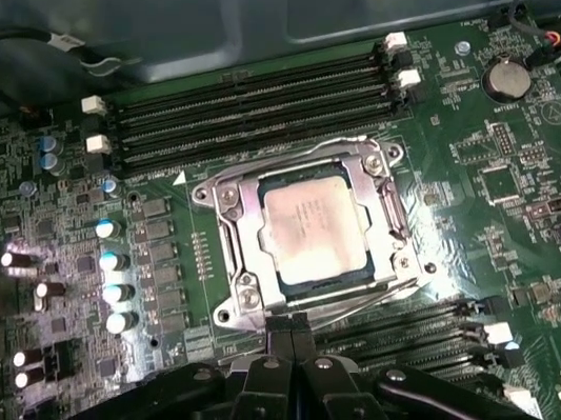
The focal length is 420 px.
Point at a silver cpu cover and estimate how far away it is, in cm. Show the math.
Position in the image: (301, 233)
Edge pixels: (223, 249), (404, 213)
Apparent size = √((404 - 223)² + (249 - 213)²) = 185 px
Real size ≈ 8.3 cm
Depth = focal length · real size / apparent size = 420 · 8.3 / 185 = 18.8 cm
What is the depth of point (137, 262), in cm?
18.9
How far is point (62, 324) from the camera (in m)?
0.18
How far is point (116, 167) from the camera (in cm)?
18.9
